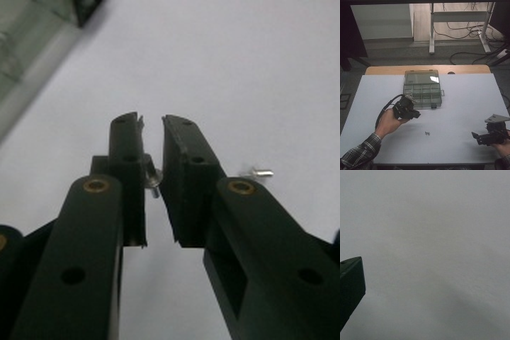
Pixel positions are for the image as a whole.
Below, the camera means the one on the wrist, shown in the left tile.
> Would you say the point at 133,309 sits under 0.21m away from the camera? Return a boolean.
True
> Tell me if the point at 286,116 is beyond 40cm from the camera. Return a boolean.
False
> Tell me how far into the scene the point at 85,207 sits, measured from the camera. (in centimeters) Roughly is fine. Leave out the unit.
7
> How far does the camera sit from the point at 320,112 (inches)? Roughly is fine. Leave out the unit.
8
